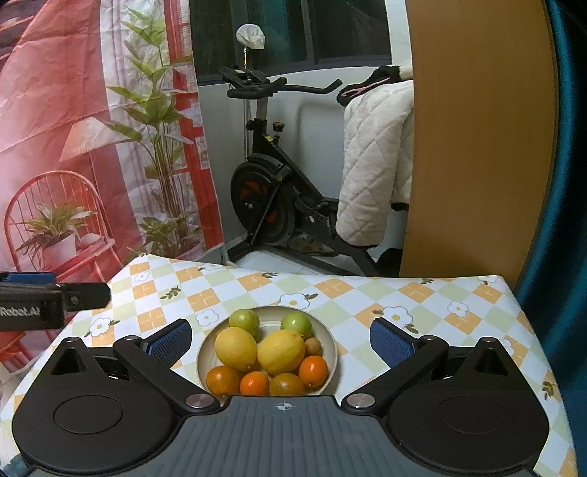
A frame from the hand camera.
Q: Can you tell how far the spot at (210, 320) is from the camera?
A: about 464 millimetres
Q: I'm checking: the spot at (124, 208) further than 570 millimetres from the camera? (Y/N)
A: Y
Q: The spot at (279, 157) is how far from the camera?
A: about 1208 millimetres
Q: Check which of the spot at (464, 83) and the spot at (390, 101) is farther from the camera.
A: the spot at (390, 101)
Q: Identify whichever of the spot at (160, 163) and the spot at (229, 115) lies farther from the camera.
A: the spot at (229, 115)
